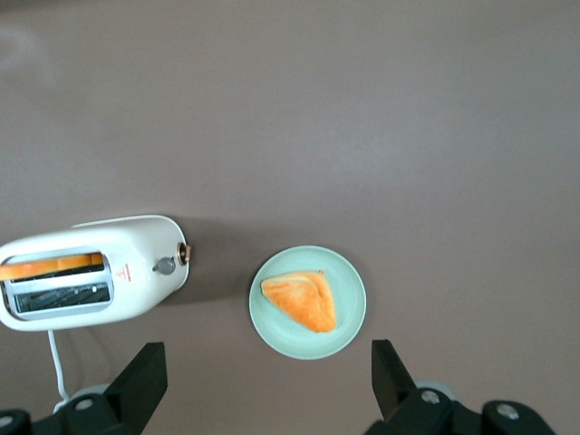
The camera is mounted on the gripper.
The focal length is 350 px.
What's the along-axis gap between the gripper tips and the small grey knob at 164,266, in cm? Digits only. 30.8
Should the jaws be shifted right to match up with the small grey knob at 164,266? no
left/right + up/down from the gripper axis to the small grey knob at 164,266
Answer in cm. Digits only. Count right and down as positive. -16.6, 5.2
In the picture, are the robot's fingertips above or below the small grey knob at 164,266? below
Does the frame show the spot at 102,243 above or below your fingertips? above
